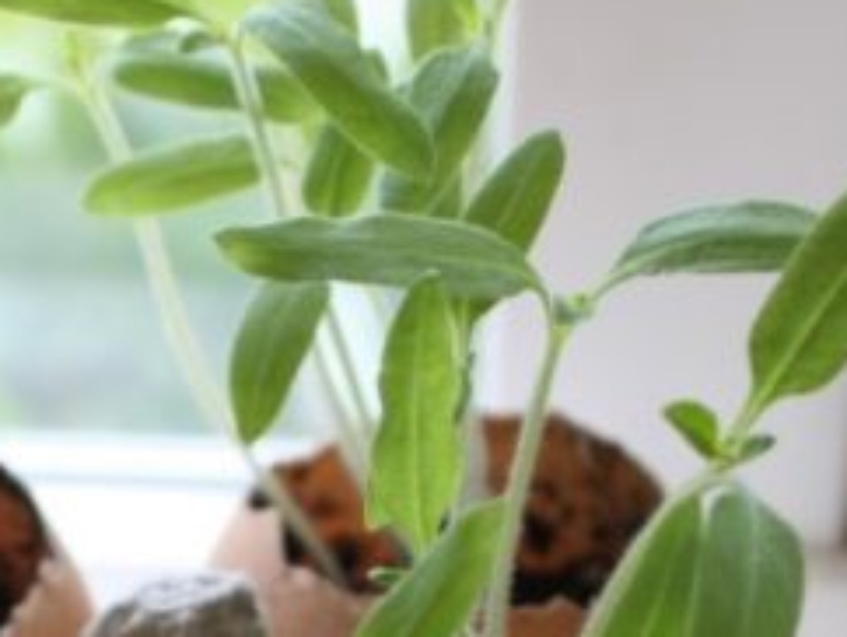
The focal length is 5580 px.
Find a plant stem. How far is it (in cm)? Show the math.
Position in the image: (187, 337)
Edge pixels: (75, 43), (341, 582)
Span in the image = sqrt((341 - 75)^2 + (582 - 43)^2) = 601 px
Physical span ≈ 4.3 cm
Depth = focal length * physical span / span in the image = 5580 * 4.3 / 601 = 39.9 cm
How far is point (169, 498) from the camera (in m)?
0.528
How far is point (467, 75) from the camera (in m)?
0.349
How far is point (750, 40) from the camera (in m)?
0.470
